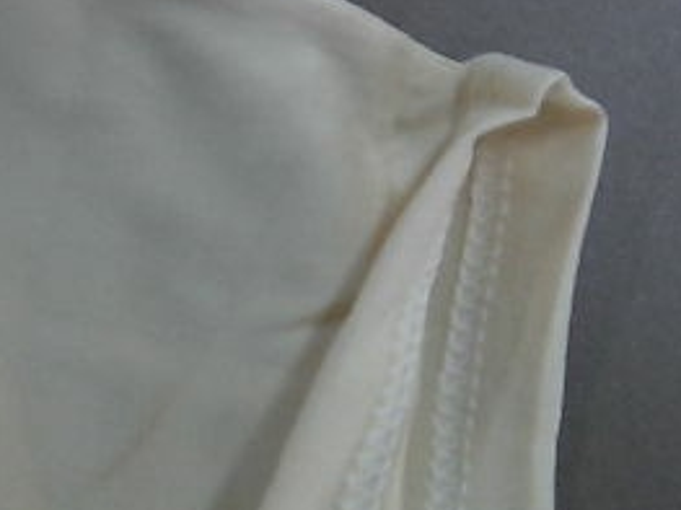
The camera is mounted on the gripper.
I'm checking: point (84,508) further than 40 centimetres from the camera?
No
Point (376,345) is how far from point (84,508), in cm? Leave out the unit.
5.2
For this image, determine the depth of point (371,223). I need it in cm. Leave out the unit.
19.6
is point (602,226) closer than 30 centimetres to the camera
Yes
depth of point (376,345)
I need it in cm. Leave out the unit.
19.1
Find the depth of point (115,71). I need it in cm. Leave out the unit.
19.3
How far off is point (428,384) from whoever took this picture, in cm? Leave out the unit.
19.2
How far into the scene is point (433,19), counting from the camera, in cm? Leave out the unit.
20.7
